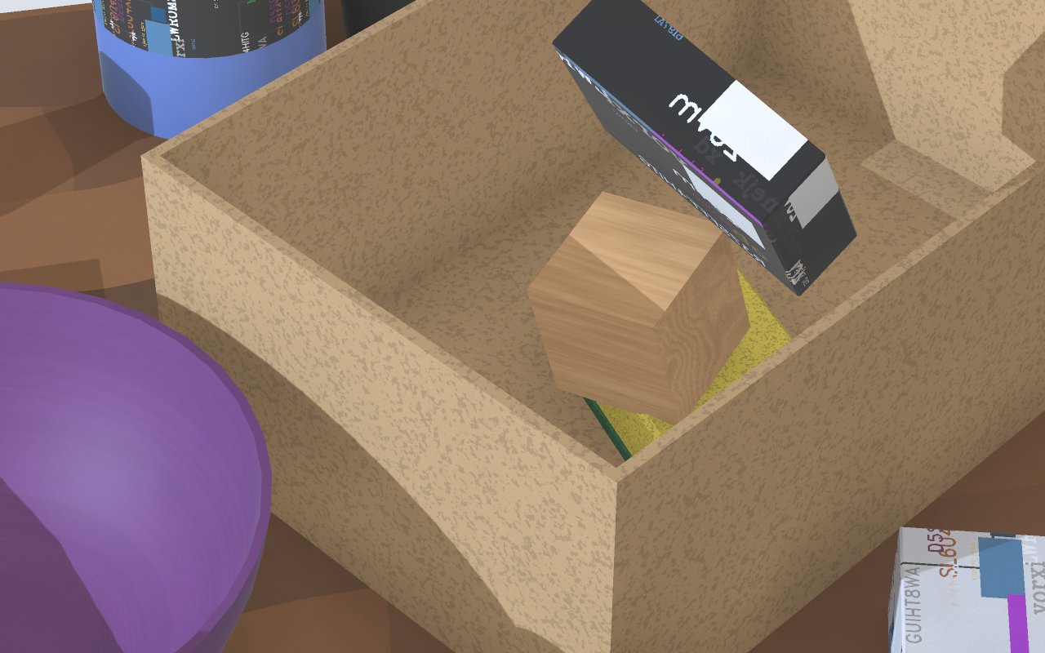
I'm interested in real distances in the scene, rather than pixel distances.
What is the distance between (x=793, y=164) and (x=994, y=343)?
12.4 cm

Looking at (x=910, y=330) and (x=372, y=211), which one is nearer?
(x=910, y=330)

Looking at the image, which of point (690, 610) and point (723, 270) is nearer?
point (690, 610)

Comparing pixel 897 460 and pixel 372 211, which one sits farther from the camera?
pixel 372 211

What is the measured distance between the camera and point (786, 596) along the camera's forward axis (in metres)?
0.84

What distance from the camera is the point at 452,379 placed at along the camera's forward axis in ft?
2.50

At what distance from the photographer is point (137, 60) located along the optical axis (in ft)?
3.32

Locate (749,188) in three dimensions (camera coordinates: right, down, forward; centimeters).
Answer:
(6.5, -4.0, 77.8)

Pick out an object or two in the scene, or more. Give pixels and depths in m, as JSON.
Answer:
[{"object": "cube", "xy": [640, 308], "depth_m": 0.839}]

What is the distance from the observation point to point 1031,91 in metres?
0.96

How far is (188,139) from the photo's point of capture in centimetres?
83.6

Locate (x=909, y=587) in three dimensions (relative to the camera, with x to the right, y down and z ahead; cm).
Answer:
(11.5, 7.8, 80.7)

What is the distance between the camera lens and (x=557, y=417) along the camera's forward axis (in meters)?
0.91

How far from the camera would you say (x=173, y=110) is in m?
1.02

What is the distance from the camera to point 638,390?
862 mm

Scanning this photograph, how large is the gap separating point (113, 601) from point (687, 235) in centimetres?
21.3

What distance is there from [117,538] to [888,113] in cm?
34.8

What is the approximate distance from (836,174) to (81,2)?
0.63 metres
